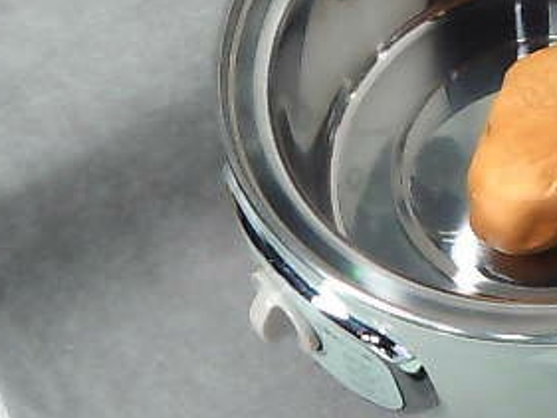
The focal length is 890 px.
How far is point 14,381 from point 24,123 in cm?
16.0

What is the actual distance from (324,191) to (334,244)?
0.336ft

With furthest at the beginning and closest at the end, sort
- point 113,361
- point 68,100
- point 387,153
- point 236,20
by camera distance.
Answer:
point 68,100 → point 113,361 → point 387,153 → point 236,20

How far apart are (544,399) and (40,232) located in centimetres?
30.6

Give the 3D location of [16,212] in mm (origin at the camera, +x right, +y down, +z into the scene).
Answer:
(-145, 3, 514)

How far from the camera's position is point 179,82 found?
52.9cm

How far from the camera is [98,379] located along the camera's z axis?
44.9 centimetres

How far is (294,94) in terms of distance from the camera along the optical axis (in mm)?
382

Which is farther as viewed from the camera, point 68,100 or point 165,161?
point 68,100

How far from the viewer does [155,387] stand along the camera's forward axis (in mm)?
439

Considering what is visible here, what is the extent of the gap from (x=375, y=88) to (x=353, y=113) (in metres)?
0.017

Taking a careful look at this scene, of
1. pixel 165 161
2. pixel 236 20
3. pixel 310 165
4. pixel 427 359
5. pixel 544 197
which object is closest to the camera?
pixel 427 359

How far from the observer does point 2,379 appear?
46.3 centimetres

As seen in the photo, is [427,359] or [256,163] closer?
[427,359]

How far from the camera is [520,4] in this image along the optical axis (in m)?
0.423

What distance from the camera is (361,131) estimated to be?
42.4 cm

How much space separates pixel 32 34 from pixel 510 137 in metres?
0.347

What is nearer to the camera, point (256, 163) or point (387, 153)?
point (256, 163)

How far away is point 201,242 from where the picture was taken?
472 millimetres

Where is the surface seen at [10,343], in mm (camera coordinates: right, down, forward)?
(-138, 70, 473)

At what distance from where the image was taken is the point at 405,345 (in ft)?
0.962

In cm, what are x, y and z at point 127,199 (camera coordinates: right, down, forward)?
(-8.2, -0.5, 49.9)

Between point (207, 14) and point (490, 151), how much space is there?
259 millimetres
